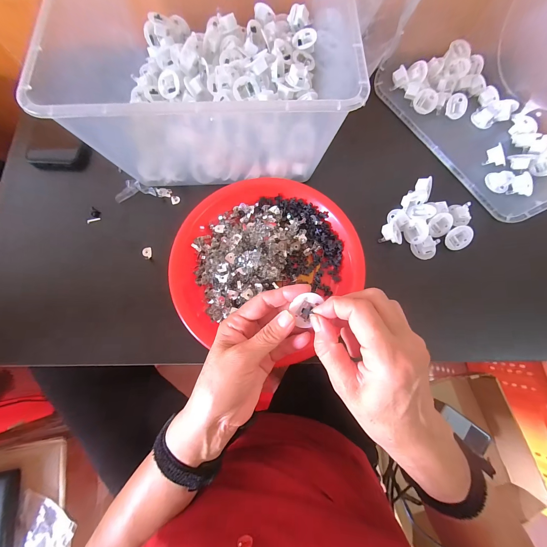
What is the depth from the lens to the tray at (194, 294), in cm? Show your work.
Edge pixels: (167, 272), (365, 272)
Real size across the line of sight ≈ 25.0 cm
Size in pixels = 365 - 167 = 198 px
Focal length ≈ 240 px
Depth = focal length · real size / size in pixels = 240 · 25.0 / 198 = 30.3 cm
